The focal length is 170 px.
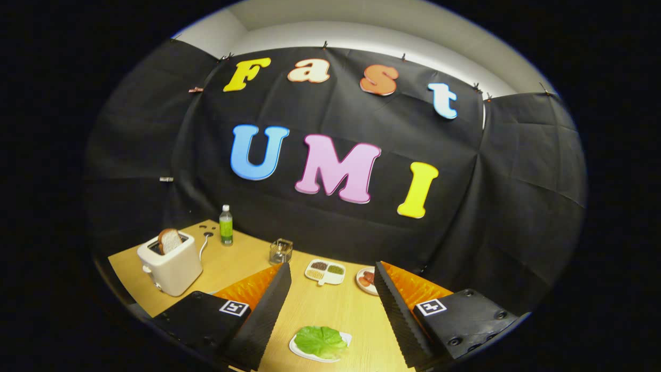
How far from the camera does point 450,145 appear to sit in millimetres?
749

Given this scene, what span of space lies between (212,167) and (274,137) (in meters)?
0.447

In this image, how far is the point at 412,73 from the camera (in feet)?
2.435

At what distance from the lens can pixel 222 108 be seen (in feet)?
2.761

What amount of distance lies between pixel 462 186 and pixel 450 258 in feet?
1.509

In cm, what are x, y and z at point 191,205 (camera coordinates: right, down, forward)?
(-93.9, 13.4, 90.4)

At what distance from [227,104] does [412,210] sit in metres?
1.272

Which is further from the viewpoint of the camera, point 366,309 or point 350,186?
point 350,186

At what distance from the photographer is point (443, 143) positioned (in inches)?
29.68

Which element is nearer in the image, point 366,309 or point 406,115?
point 366,309

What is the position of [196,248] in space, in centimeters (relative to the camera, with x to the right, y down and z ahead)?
(-43.7, 22.2, 40.4)

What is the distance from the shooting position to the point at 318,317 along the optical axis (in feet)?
1.206

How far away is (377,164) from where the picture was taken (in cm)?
78.5

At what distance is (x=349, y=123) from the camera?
78.7 cm

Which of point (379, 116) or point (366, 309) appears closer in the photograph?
point (366, 309)

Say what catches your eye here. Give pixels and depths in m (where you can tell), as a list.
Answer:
- small plate (365, 282): 0.555 m
- wooden table (310, 306): 0.414 m
- small white tray (344, 337)
- green bottle (226, 224): 0.657 m
- clear glass container (281, 251)
- leafy greens (320, 341)

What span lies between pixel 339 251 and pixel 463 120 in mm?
1089

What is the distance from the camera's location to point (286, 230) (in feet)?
2.728
